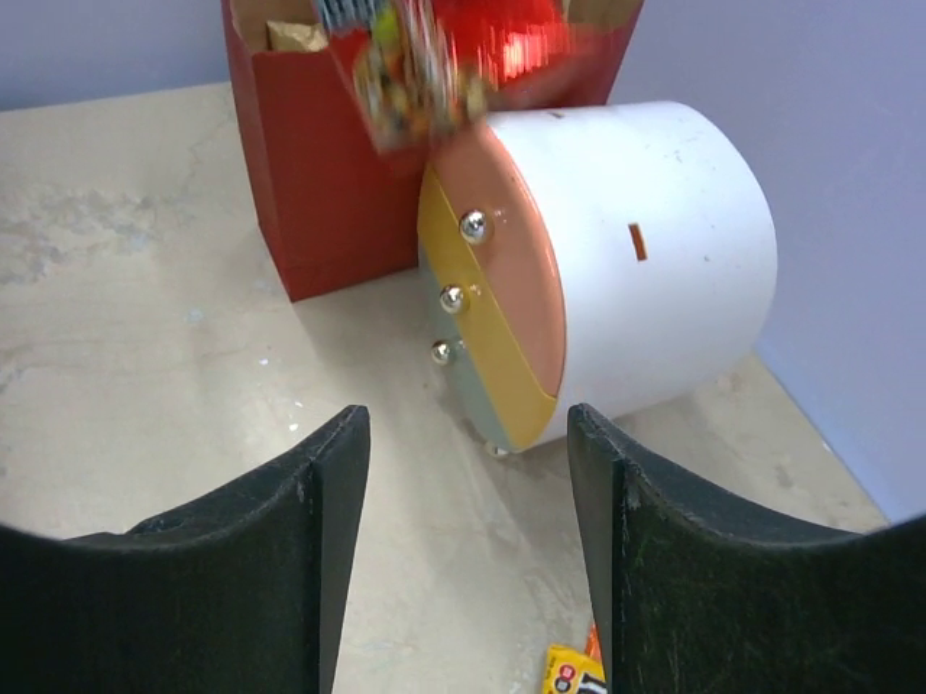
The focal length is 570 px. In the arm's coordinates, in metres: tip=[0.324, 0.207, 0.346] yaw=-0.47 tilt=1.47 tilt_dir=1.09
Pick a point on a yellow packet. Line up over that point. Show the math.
Yellow packet: at (573, 673)
Going straight down, the gripper lands at: (403, 611)
Error right in the image: about 0.124 m
Error up in the image: about -0.041 m
Image right, in the arm's axes = (cos(yaw), sin(yaw)) = (cos(-0.47), sin(-0.47)) = (0.892, -0.453)
Image up, in the arm's axes = (-sin(yaw), cos(yaw)) = (0.453, 0.892)
Move = error right * image right + error up * image up = 0.124 * (0.892, -0.453) + (-0.041) * (0.453, 0.892) = (0.092, -0.093) m
Target = tip + move = (0.324, 0.207) + (0.092, -0.093) = (0.416, 0.114) m
Length of the move = sqrt(0.092^2 + (-0.093)^2) = 0.131 m
Lined up to begin with (within 0.02 m)? 0.131 >= 0.02, so no
